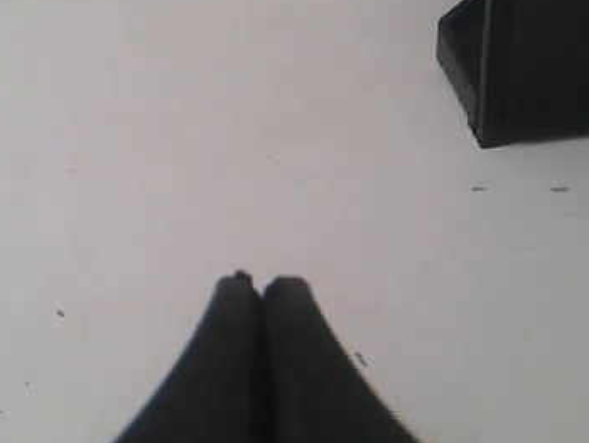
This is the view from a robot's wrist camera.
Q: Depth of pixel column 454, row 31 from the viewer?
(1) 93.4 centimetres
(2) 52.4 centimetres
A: 2
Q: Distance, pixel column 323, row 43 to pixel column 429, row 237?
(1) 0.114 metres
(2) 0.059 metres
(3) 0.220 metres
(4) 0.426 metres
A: 3
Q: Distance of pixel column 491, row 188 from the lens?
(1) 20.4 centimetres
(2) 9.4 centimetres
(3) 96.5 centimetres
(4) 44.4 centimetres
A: 4
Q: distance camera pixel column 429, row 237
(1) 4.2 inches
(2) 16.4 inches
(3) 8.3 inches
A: 2
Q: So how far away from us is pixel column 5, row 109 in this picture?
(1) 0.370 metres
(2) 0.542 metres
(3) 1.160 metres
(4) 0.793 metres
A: 2
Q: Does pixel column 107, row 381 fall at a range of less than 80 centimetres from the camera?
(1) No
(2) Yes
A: 2
